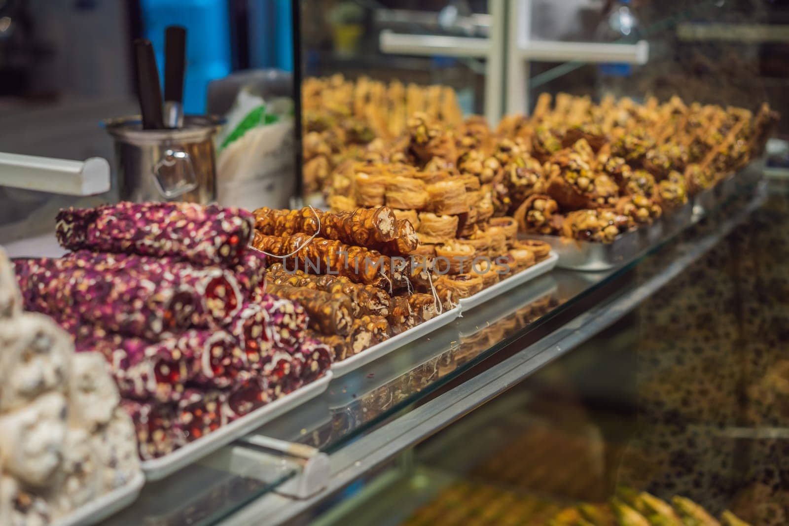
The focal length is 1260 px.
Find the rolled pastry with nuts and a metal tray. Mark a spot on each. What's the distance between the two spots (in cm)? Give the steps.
Rolled pastry with nuts: at (160, 230), depth ≈ 101.2 cm
Metal tray: at (232, 431), depth ≈ 97.9 cm
Gap in the image plane ≈ 16.8 cm
Depth gap = 101.2 - 97.9 = 3.3 cm
Straight-line distance = √(gap in the image plane² + depth gap²) = √(16.8² + 3.3²) = 17.1 cm
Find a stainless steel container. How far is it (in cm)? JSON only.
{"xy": [165, 160], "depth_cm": 138.1}
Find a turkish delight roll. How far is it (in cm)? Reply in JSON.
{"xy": [130, 292], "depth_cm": 94.9}
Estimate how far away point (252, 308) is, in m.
1.015
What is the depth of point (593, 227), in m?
1.464
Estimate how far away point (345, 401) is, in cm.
107.7
